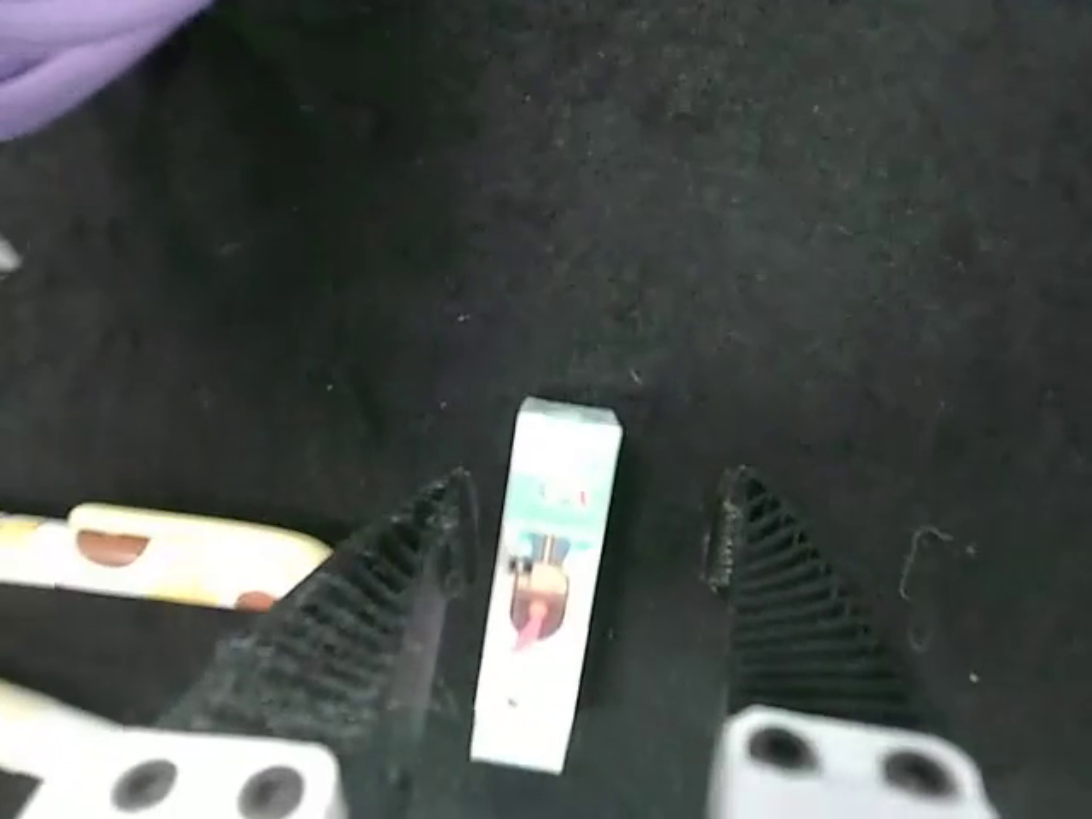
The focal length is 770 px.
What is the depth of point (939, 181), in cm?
13.1
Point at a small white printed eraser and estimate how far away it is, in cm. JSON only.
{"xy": [546, 579], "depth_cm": 13.4}
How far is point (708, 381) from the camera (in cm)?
13.8
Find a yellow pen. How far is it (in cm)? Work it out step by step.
Location: (169, 553)
Endpoints: (157, 599), (168, 513)
Size in pixels = √((168 − 157)² + (599 − 513)²) = 87 px
Real size ≈ 1.5 cm
Depth = focal length × real size / size in pixels = 770 × 1.5 / 87 = 13.3 cm
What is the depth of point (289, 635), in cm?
9.6
